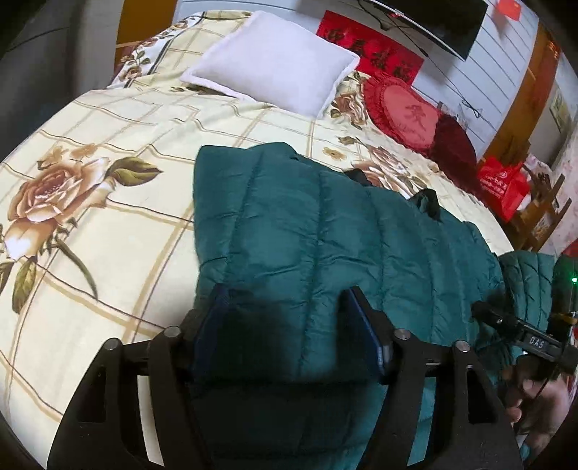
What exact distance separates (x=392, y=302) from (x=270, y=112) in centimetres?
44.2

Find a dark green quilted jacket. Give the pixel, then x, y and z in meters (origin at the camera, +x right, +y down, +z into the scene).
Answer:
[325,231], at (0.024, -0.004, 0.138)

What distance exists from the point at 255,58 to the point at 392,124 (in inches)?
23.55

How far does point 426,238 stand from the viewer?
0.17m

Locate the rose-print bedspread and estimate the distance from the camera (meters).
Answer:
[108,217], 0.157 meters

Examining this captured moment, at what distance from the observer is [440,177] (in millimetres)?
550

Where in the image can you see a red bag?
[502, 184]

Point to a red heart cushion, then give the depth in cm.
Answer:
(408, 116), 72.8 cm

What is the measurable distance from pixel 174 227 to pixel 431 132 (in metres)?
1.04

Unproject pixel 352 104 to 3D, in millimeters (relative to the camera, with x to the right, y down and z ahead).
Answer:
(245, -501, 705)

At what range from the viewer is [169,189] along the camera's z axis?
0.20 metres

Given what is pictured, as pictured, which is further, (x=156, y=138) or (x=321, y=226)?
(x=156, y=138)

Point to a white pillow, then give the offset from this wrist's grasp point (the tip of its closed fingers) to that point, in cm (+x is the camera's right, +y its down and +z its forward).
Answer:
(278,62), offset (-2.1, -49.2, 31.8)

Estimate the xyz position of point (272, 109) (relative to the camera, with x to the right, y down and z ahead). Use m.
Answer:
(-0.033, -0.289, 0.445)

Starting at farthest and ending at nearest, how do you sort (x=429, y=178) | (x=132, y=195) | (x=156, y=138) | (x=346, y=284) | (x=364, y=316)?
(x=429, y=178)
(x=156, y=138)
(x=132, y=195)
(x=346, y=284)
(x=364, y=316)

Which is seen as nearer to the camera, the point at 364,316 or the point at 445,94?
the point at 364,316

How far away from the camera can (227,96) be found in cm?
45.3

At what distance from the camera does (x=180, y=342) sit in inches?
2.74

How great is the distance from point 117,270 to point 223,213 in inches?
3.91

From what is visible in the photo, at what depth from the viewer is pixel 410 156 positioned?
606mm

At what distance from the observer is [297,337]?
4.19 inches

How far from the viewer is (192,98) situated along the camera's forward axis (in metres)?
0.39
